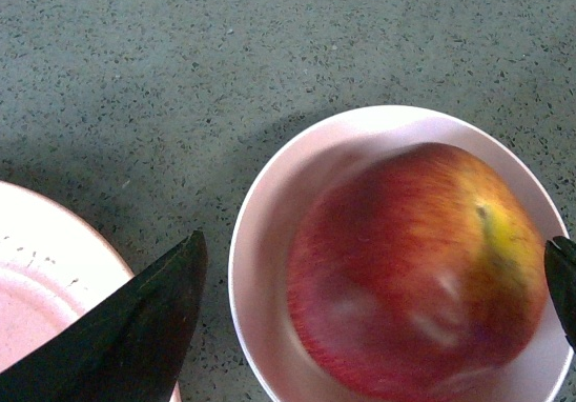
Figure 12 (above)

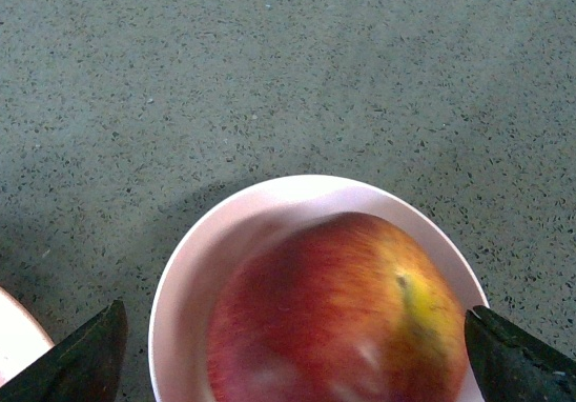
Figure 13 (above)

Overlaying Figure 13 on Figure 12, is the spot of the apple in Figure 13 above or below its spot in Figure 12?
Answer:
below
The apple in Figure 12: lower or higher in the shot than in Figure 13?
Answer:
higher
